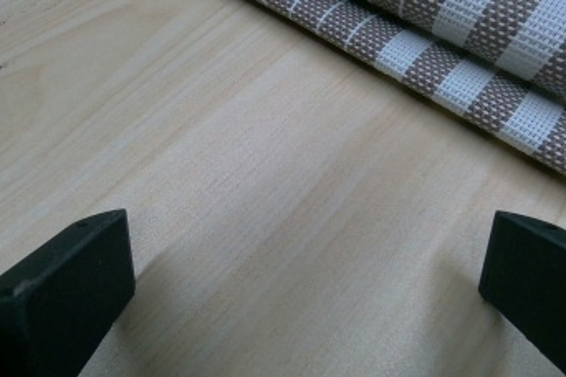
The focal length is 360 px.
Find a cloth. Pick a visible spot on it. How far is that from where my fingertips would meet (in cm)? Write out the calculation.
Where the fingertips would meet: pixel (305, 222), depth ≈ 11.4 cm
Cloth: pixel (558, 133), depth ≈ 10.7 cm
Ahead = object depth - fingertip depth = 10.7 - 11.4 = -0.7 cm
Right of the fingertips ≈ 7.5 cm
Down from the fingertips ≈ -2.7 cm
Total distance = √(ahead² + right² + down²) = √((-0.7)² + 7.5² + (-2.7)²) = 8.0 cm
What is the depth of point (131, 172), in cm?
11.4
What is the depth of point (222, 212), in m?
0.108
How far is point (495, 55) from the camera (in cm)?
11.0
